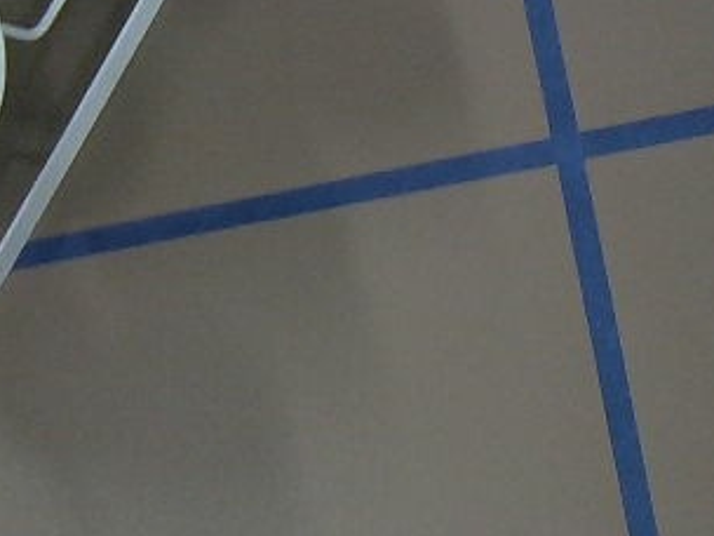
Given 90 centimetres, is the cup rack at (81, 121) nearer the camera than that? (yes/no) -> Yes.
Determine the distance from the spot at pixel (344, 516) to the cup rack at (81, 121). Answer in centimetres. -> Roughly 17.1 centimetres.
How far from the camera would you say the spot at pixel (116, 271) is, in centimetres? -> Roughly 41.2 centimetres.
